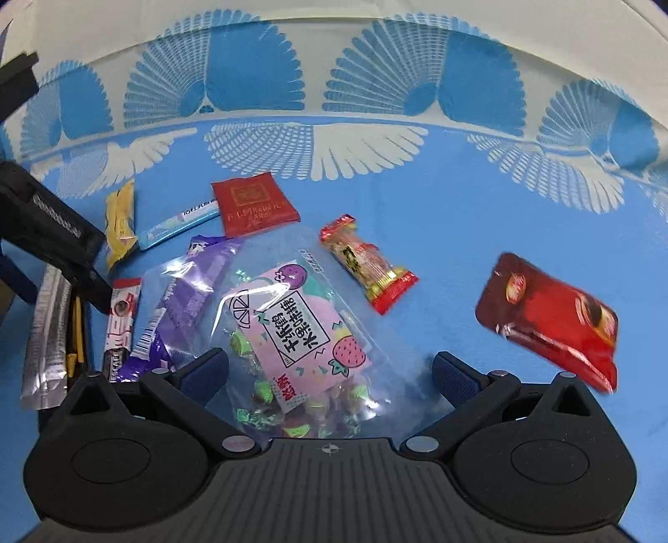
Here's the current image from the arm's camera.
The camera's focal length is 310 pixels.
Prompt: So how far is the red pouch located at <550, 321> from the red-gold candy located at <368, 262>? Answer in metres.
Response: 0.124 m

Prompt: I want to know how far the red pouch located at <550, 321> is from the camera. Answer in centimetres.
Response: 16.0 cm

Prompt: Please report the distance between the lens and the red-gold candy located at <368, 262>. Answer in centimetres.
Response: 18.8 cm

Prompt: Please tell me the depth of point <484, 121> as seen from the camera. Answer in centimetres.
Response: 33.9 cm

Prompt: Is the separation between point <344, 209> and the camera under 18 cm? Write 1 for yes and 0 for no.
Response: 0

